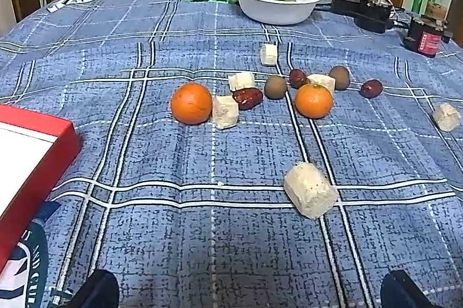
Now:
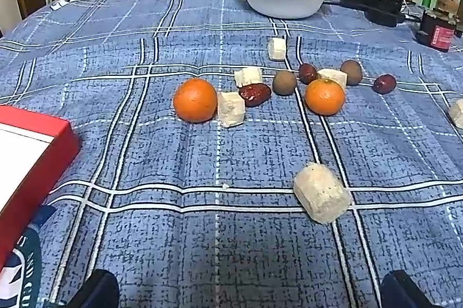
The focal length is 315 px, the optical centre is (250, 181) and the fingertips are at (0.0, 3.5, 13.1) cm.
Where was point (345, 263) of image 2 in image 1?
[332, 255]
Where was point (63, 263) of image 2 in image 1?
[69, 255]
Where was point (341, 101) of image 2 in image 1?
[329, 105]
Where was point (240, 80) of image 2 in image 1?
[233, 84]
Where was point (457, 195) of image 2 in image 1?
[438, 193]
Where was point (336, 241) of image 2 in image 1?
[324, 234]
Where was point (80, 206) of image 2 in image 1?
[84, 202]
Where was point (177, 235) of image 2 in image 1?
[176, 229]
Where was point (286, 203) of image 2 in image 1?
[277, 199]
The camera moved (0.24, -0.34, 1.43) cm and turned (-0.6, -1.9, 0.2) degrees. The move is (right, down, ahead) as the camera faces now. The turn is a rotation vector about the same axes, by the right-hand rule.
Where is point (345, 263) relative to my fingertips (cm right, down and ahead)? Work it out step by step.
In image 1: (332, 255)
Lens distortion: too large to triangulate
Estimated depth ~ 16.2 cm
Right of the camera ~ 5.2 cm
Down from the camera ~ 4.5 cm
Offset = (right, down, depth) - fingertips = (5.2, 4.5, 16.2) - (0.0, 3.5, 13.1) = (5.2, 1.0, 3.1) cm
Would closing now pinch that exact spot? no
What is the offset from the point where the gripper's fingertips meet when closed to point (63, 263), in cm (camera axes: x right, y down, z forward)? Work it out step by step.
In image 1: (69, 255)
Lens distortion: too large to triangulate
Estimated depth ~ 14.0 cm
Right of the camera ~ -9.7 cm
Down from the camera ~ 4.3 cm
Offset = (right, down, depth) - fingertips = (-9.7, 4.3, 14.0) - (0.0, 3.5, 13.1) = (-9.7, 0.8, 0.9) cm
Would closing now pinch that exact spot? no
